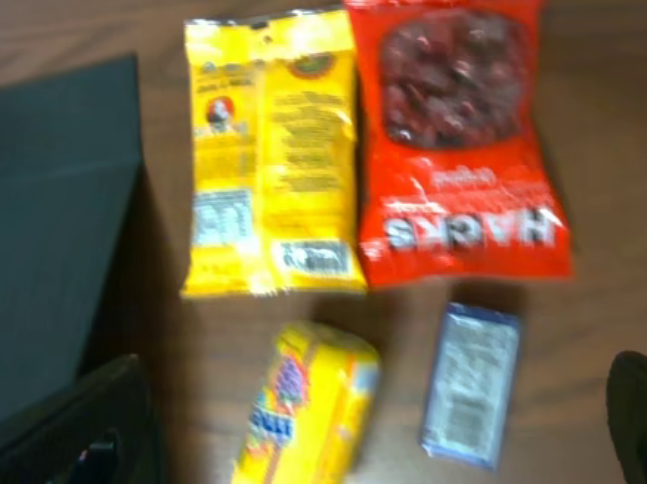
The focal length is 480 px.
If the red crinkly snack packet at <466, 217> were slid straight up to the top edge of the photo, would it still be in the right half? yes
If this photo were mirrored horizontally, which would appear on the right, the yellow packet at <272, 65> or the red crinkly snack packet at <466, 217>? the yellow packet
